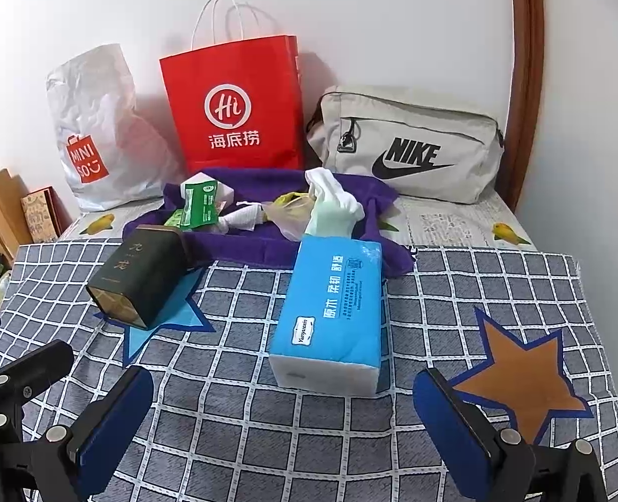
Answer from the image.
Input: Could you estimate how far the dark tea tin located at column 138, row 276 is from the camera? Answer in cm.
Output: 29.7
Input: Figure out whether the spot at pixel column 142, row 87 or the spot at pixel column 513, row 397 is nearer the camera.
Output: spot at pixel column 513, row 397
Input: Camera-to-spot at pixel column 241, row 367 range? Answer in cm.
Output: 27.5
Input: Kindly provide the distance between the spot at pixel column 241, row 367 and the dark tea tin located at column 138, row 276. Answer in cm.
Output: 15.1
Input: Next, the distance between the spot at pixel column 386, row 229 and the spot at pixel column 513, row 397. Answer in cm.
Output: 29.3
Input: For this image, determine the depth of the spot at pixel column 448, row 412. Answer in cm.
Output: 7.6
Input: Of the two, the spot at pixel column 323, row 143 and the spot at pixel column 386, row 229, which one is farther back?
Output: spot at pixel column 323, row 143
